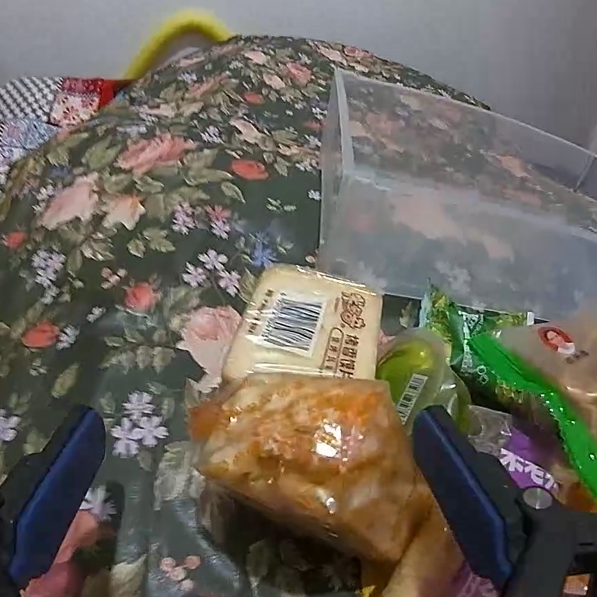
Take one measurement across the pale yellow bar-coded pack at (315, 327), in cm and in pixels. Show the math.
Physical span ~ 5.4 cm
Endpoints: (242, 322), (378, 332)
Span in the image = sqrt((378 - 242)**2 + (332 - 322)**2) = 136 px
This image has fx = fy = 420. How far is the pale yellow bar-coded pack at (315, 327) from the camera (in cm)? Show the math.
Depth = focal length * physical span / span in the image = 420 * 5.4 / 136 = 16.7 cm
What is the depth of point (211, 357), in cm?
18.6
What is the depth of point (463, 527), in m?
0.073
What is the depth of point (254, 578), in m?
0.118
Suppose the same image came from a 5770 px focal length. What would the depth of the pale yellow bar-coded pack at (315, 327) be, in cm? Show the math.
Depth = focal length * physical span / span in the image = 5770 * 5.4 / 136 = 229.1 cm
